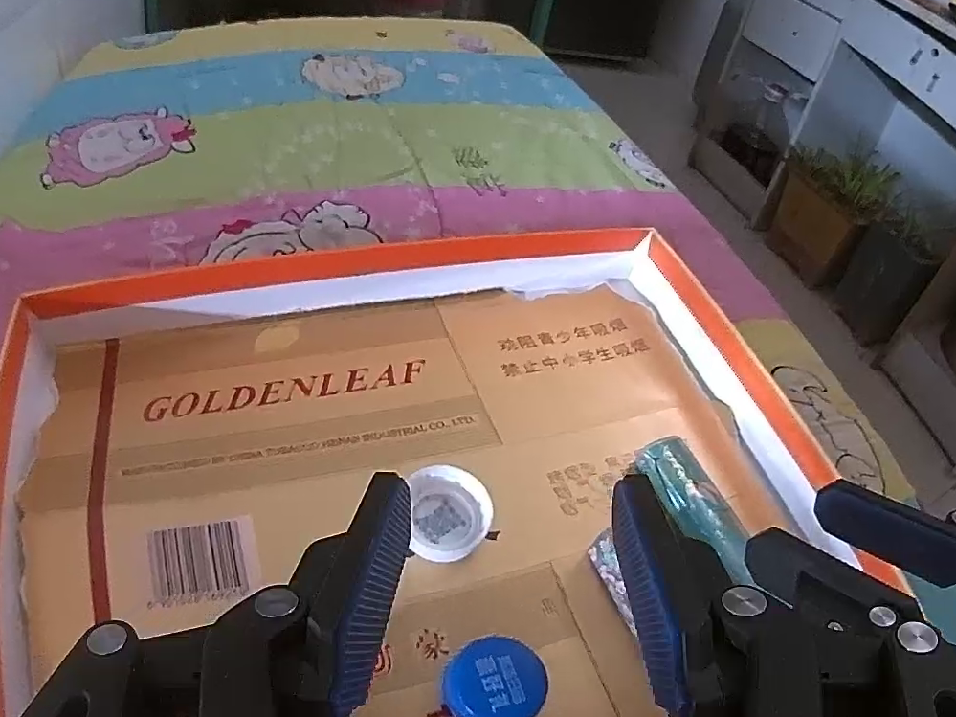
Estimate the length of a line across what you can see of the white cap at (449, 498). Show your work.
Real size ~ 3.1 cm
Edge pixels: (448, 465), (453, 560)
Size in pixels = sqrt((453 - 448)**2 + (560 - 465)**2) = 95 px
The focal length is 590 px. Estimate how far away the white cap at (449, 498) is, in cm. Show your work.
Distance from the camera = focal length * real size / size in pixels = 590 * 3.1 / 95 = 19.3 cm
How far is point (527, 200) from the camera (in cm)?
35.3
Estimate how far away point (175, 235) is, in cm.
26.9
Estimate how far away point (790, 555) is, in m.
0.139
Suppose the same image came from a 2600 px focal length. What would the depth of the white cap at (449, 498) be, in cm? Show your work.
Distance from the camera = focal length * real size / size in pixels = 2600 * 3.1 / 95 = 84.8 cm
